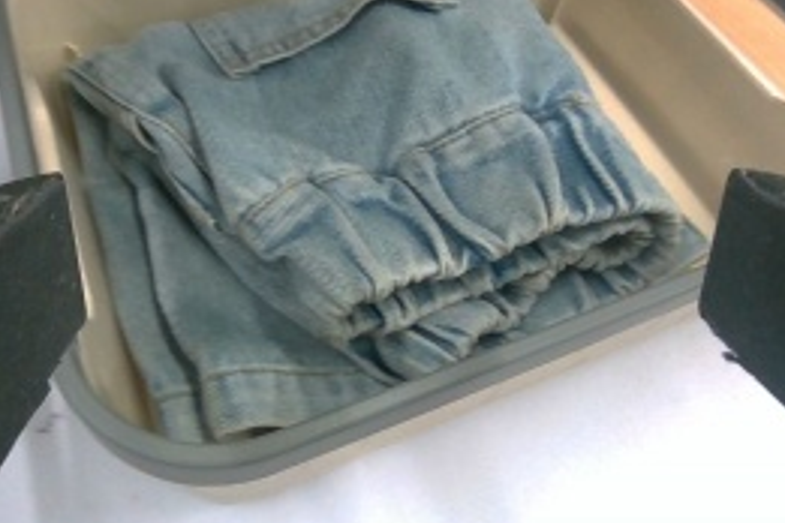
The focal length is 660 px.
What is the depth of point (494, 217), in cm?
19.3
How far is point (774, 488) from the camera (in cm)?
22.2
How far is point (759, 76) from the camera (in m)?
0.260
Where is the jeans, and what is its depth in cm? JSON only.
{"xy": [392, 190], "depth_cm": 20.2}
